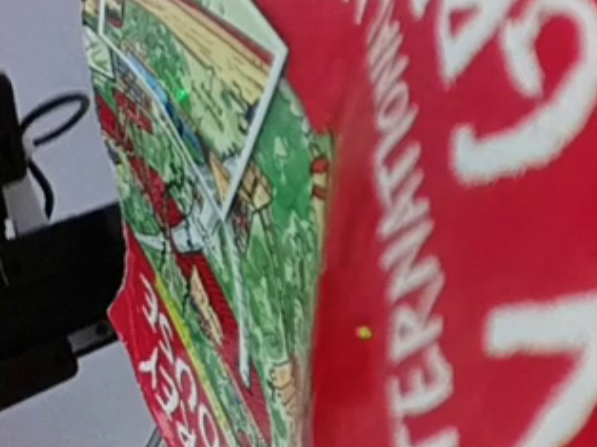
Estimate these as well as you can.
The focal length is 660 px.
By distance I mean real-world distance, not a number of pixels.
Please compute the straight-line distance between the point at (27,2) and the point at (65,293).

421 mm

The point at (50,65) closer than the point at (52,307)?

No

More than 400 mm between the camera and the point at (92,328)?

No

